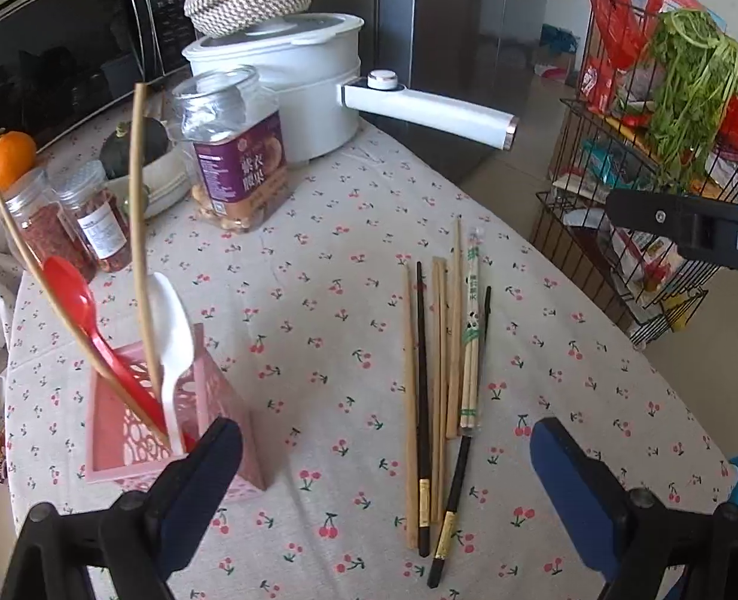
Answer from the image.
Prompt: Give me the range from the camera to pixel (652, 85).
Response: 10.9 inches.

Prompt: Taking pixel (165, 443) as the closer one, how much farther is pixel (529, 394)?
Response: 2.7 inches.

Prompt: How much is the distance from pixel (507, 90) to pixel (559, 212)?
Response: 22.1 inches.

